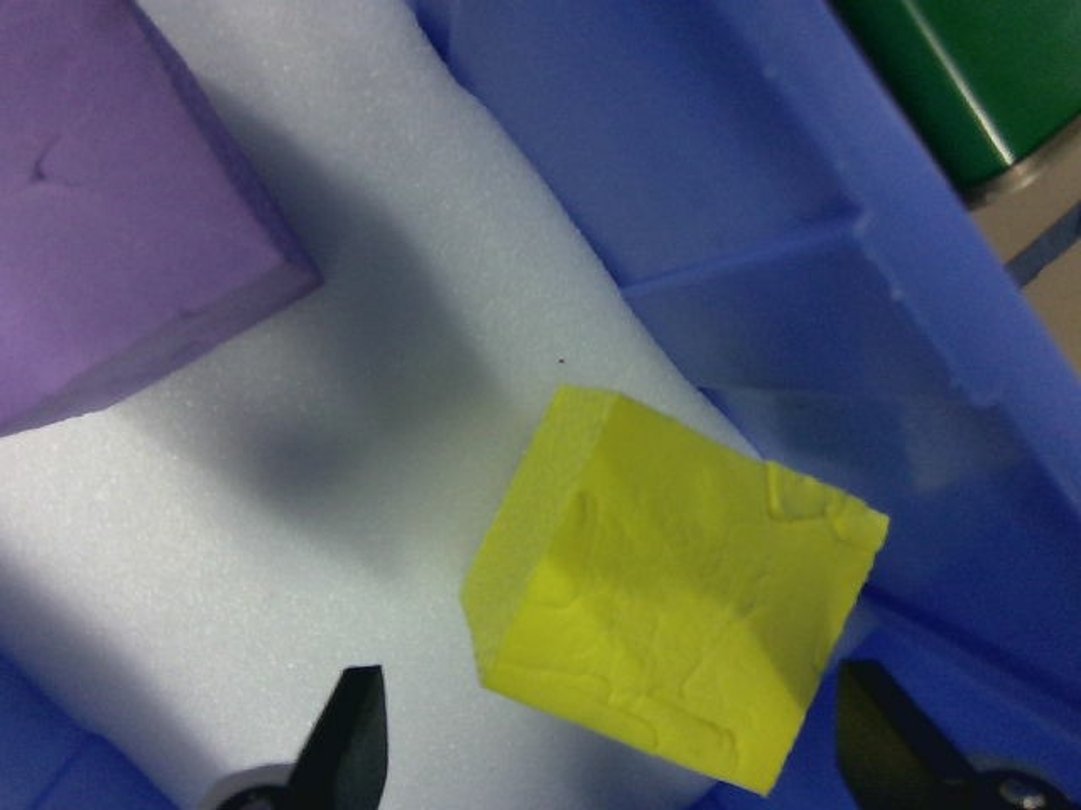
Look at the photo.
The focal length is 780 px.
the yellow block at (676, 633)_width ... 8 centimetres.
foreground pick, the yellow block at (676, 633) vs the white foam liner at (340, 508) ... The yellow block.
